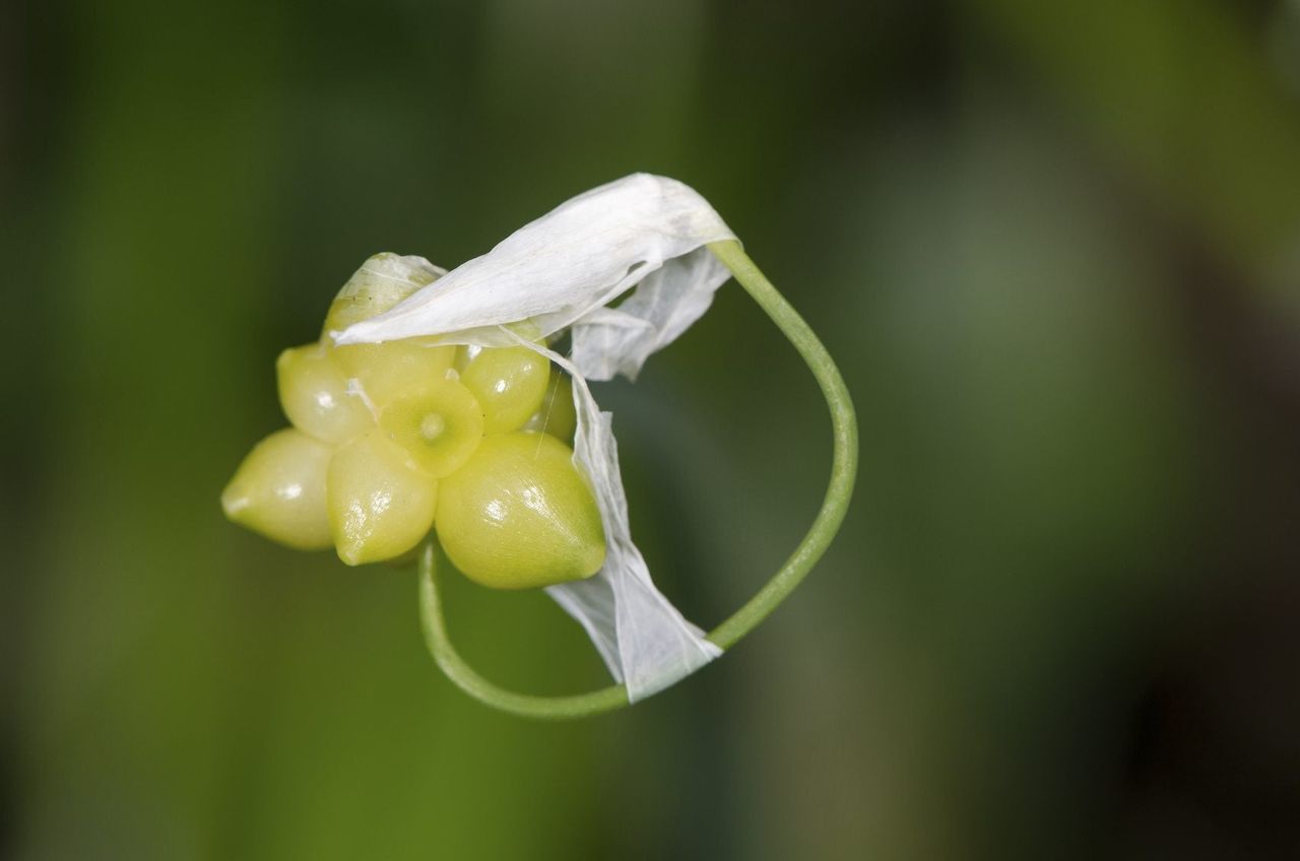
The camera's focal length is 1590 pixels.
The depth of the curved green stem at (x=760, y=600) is 52 mm.
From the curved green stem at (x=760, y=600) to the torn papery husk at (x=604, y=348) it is 12 mm.
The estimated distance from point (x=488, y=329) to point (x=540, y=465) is 5 mm.
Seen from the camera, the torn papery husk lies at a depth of 59 mm.
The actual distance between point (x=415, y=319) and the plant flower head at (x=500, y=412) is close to 4 mm.
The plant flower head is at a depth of 54 mm.
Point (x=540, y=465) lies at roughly 53 mm from the camera.
